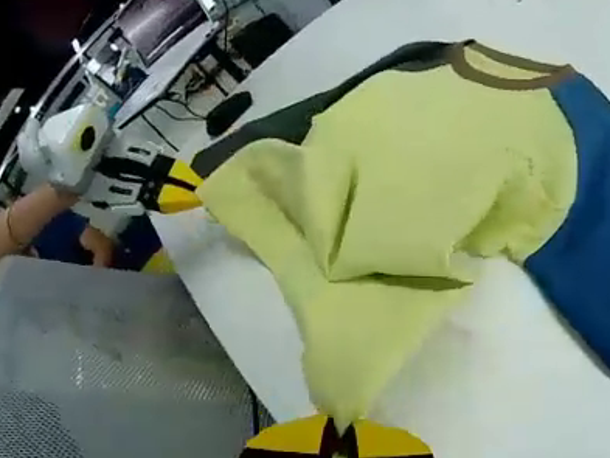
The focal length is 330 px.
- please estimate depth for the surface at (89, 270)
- About 0.326 metres.
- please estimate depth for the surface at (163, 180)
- About 0.296 metres.
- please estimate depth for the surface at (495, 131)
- About 0.224 metres.
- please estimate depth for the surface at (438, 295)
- About 0.176 metres.
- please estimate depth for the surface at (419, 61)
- About 0.332 metres.
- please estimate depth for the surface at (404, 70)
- About 0.327 metres.
